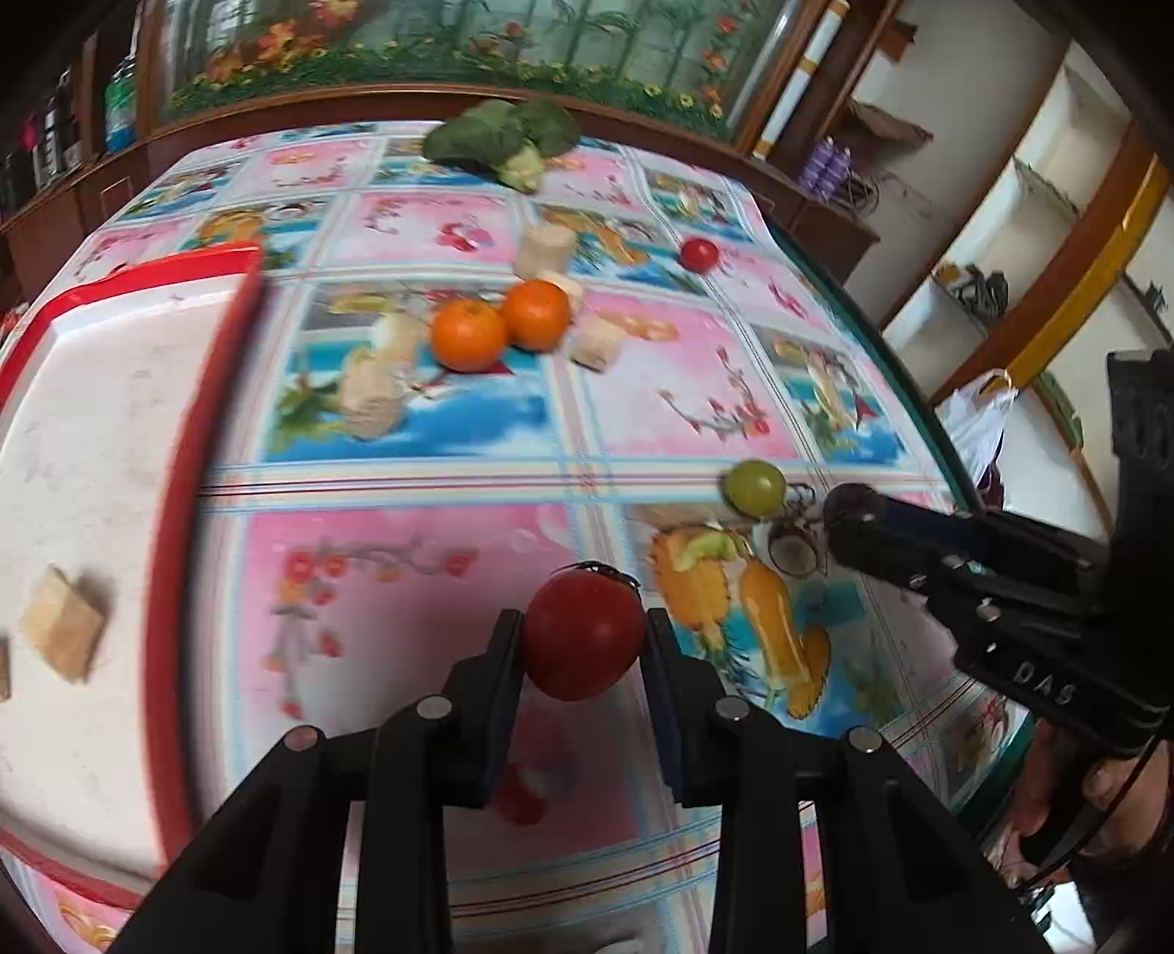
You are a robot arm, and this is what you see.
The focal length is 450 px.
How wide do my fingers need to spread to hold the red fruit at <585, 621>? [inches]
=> 1.2 in
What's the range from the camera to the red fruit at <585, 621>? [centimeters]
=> 10.3 cm
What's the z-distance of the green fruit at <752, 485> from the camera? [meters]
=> 0.183 m
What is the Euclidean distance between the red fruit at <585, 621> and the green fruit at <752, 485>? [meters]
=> 0.114 m
